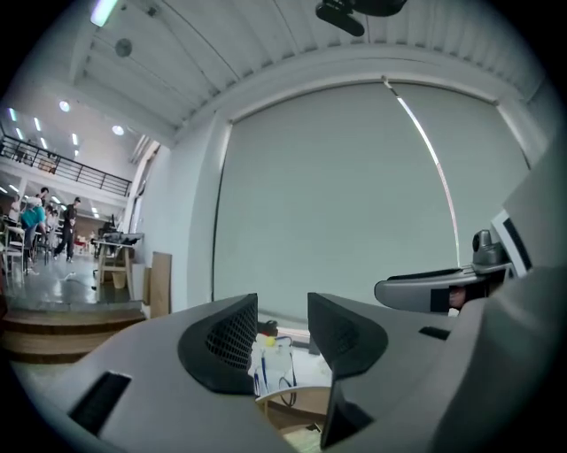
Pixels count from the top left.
I'm checking: point <176, 215> further than 2100 millimetres from the camera?
Answer: No.
I'm checking: point <398, 183> further than 1000 millimetres from the camera?
Answer: No.
I'm checking: point <208, 161> further than 2000 millimetres from the camera?
Answer: No.
I'm checking: point <166, 257> further than 2000 millimetres from the camera?
Answer: No.
I'm checking: point <308, 118> further than 500 millimetres from the camera?
Answer: Yes.
I'm checking: point <379, 218> further than 280 millimetres from the camera?
Answer: Yes.
